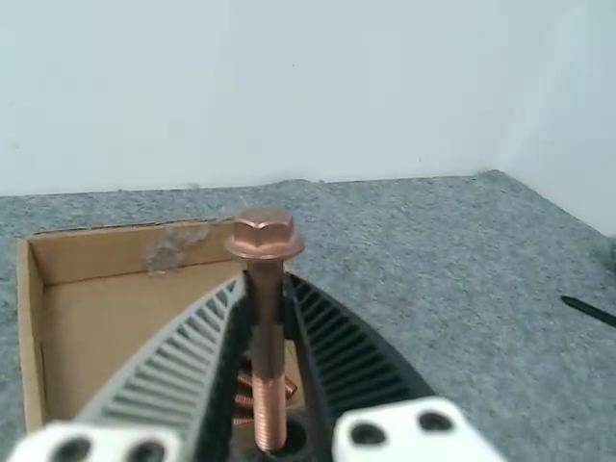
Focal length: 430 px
foreground pick, pixel (179, 103) vs pixel (104, 316) = pixel (104, 316)
distant one of pixel (74, 136), pixel (192, 364) = pixel (74, 136)
viewer distance to pixel (66, 440) (cm) = 7.0
pixel (243, 186) vs pixel (31, 182) nearer camera = pixel (31, 182)
distance from pixel (31, 182) to pixel (179, 103) (cm) = 15.1
Distance (pixel (192, 364), pixel (66, 440)) (cm) = 2.5
